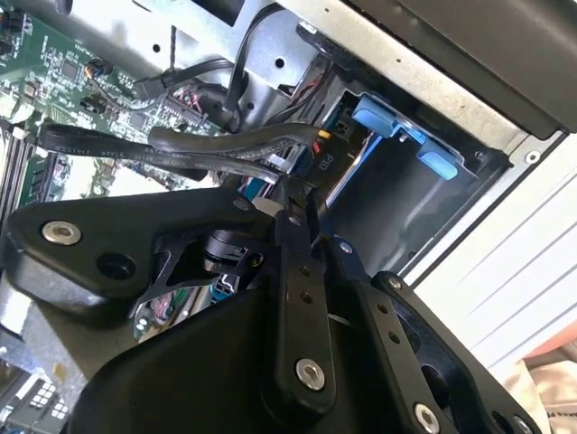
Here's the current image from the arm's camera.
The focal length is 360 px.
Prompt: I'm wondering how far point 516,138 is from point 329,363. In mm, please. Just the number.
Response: 109

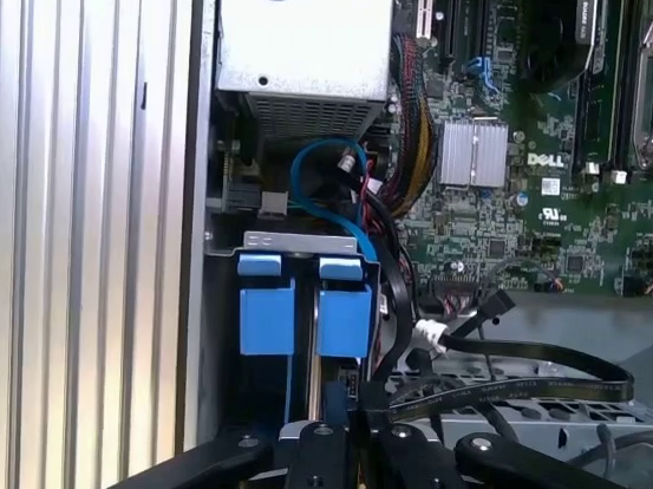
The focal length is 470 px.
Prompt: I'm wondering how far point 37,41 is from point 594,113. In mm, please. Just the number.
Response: 381

